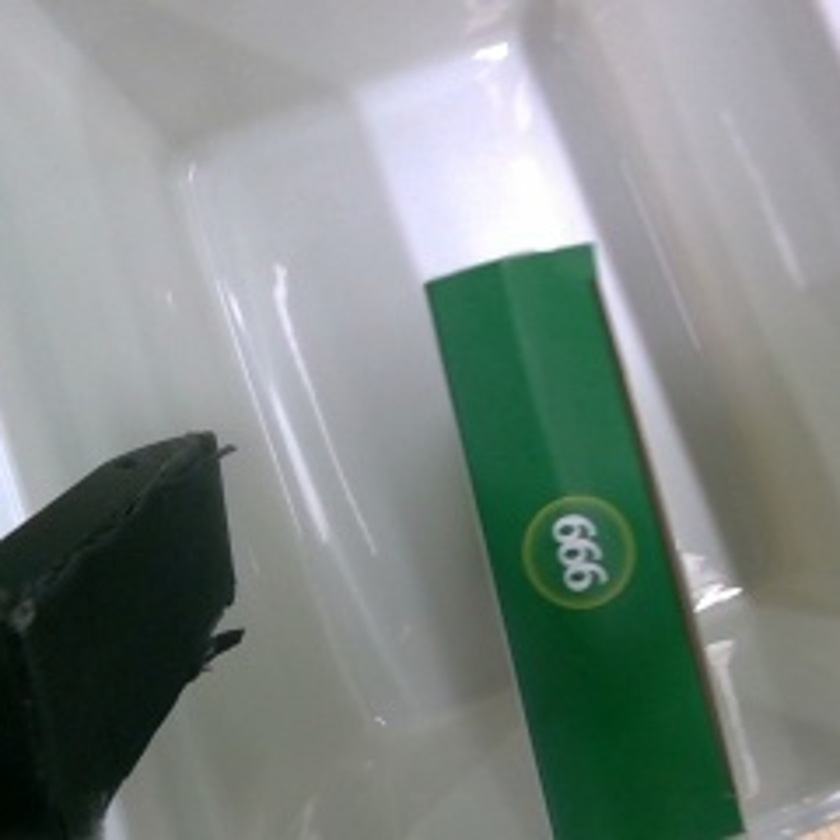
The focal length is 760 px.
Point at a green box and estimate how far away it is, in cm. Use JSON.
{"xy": [621, 722], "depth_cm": 11.2}
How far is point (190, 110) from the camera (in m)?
0.26
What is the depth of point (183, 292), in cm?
25.6
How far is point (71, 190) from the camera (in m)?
0.20
